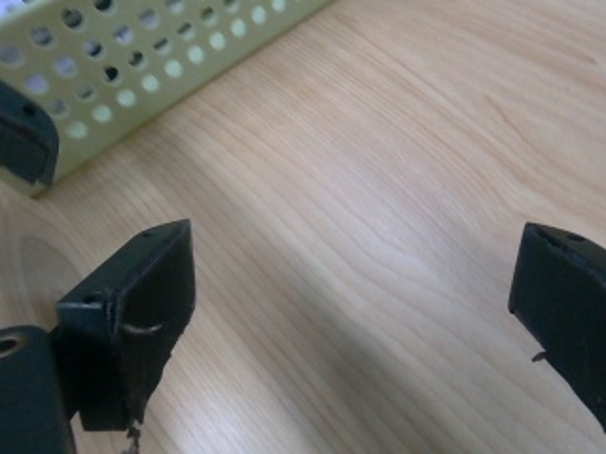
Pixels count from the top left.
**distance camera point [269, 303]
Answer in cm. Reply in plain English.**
Maybe 17.6 centimeters.

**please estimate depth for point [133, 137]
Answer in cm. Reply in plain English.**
Maybe 23.4 centimeters.

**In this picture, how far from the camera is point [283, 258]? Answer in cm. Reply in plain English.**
Maybe 18.5 centimeters.

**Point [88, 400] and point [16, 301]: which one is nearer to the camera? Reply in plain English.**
Point [88, 400].

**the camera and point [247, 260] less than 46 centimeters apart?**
yes

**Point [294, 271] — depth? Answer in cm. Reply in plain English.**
Point [294, 271] sits about 18.1 centimeters away.

